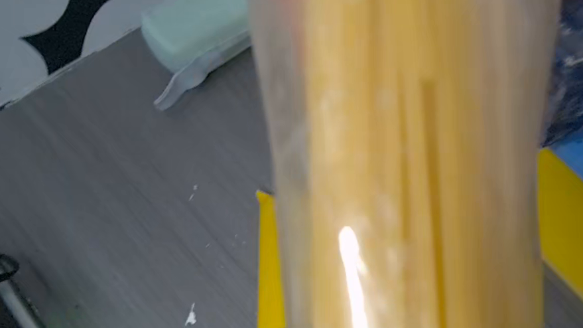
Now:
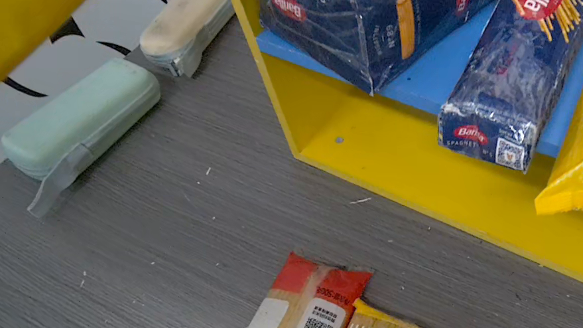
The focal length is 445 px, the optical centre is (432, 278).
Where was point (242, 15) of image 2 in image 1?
hidden
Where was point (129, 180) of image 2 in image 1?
[253, 100]
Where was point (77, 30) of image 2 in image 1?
out of view
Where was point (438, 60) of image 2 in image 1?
out of view
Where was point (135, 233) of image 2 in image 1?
[249, 161]
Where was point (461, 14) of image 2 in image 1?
out of view
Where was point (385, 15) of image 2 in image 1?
out of view
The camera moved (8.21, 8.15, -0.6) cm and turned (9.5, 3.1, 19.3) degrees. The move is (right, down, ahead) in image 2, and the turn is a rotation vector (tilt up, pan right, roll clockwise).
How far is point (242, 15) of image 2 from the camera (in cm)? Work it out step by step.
Same point in image 1: hidden, so can't triangulate
Depth ≈ 37.6 cm
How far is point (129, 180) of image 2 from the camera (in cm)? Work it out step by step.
Same point in image 1: (253, 100)
Lens distortion: small, but non-square pixels can throw off triangulation
Depth ≈ 51.3 cm
